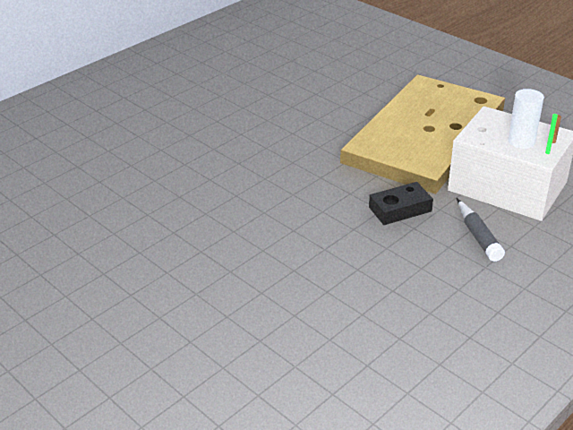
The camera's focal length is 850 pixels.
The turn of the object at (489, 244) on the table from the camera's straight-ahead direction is 14 deg.
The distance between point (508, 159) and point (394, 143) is 6 inches.
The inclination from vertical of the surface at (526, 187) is 0 deg.
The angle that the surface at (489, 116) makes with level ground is 0 deg.
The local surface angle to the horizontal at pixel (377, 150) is 0 deg.
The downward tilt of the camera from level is 38 deg.
